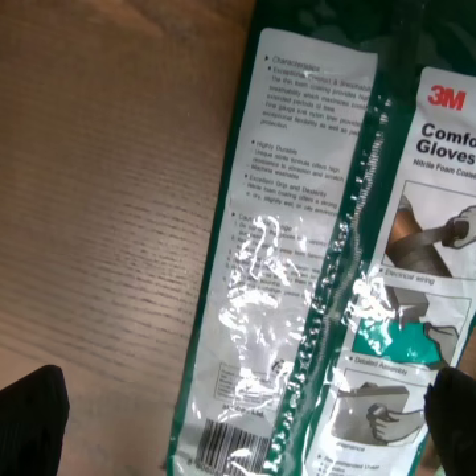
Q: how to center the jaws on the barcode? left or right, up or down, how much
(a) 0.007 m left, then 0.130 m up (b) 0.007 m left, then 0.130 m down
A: (b) 0.007 m left, then 0.130 m down
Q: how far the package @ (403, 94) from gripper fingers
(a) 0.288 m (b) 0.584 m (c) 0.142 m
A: (c) 0.142 m
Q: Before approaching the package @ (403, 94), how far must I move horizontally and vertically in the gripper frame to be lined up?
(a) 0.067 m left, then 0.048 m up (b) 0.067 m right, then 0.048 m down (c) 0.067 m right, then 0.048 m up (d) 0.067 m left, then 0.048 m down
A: (c) 0.067 m right, then 0.048 m up
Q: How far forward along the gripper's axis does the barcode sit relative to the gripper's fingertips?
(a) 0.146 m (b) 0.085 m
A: (b) 0.085 m
